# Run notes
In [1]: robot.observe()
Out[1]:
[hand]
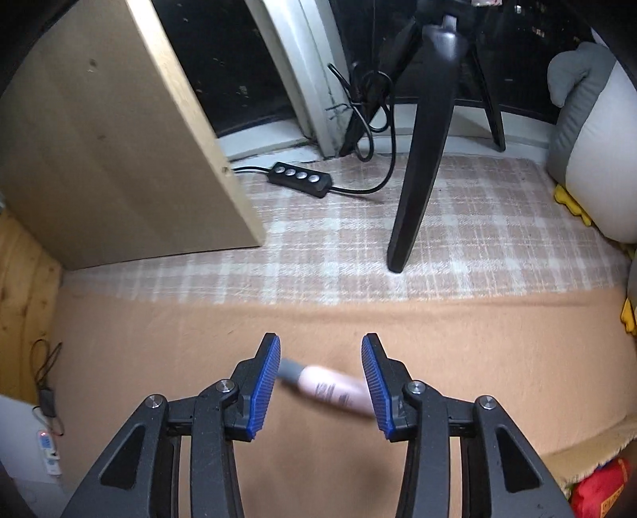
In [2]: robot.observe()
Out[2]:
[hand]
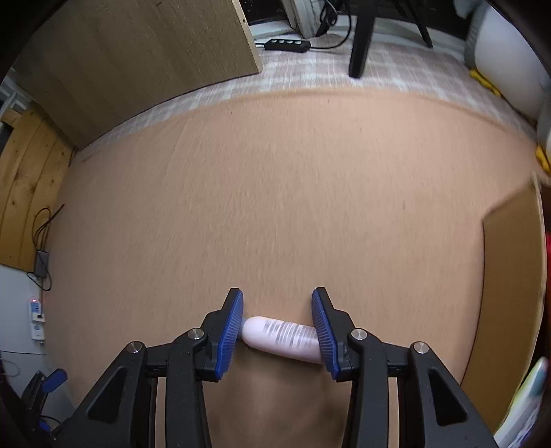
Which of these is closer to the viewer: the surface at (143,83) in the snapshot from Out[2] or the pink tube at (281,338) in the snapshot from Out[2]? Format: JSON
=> {"estimate": "pink tube at (281,338) in the snapshot from Out[2]"}
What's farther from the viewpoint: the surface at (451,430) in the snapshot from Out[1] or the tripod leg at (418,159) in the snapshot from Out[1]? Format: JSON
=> {"estimate": "tripod leg at (418,159) in the snapshot from Out[1]"}
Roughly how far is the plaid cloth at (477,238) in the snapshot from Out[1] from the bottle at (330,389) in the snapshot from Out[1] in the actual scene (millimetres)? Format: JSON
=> {"estimate_mm": 155}
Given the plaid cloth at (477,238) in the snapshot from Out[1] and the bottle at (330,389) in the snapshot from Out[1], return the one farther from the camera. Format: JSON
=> {"estimate": "plaid cloth"}
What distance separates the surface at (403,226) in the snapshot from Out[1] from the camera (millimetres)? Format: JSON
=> {"estimate_mm": 150}
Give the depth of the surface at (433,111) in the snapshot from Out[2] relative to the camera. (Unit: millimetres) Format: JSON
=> {"estimate_mm": 130}
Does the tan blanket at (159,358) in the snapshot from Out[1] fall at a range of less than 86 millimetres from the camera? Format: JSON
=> {"estimate": false}
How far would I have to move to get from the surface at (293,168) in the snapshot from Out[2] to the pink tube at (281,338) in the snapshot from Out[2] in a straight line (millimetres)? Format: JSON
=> {"estimate_mm": 116}
